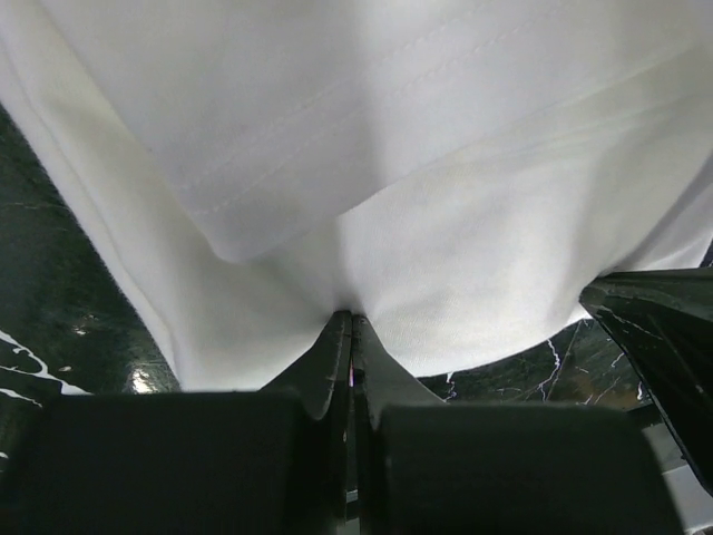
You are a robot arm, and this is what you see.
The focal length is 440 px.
Not the pixel distance, the real one: how far is point <490, 200> from point <598, 118>, in millimeters? No need to be exact. Number only. Answer: 37
Would you say point <109, 28> is behind point <490, 200>, depth-wise, from the camera's view? Return a boolean. Answer: false
Tell me how far into the scene point <374, 55> sits, measured from the camera. Give it in millimeters. No need to be exact. Number only. Answer: 96
Am I right that point <48, 106> is closer to the camera than point <32, 232>, or not? Return a boolean. Answer: true
Estimate depth: point <242, 217>. Give it in millimeters. No need to be exact. Number only. Answer: 111
Judging from the image, how far is point <374, 55> from point <242, 217>, in millimeters? No need to be exact. Number only. Answer: 50
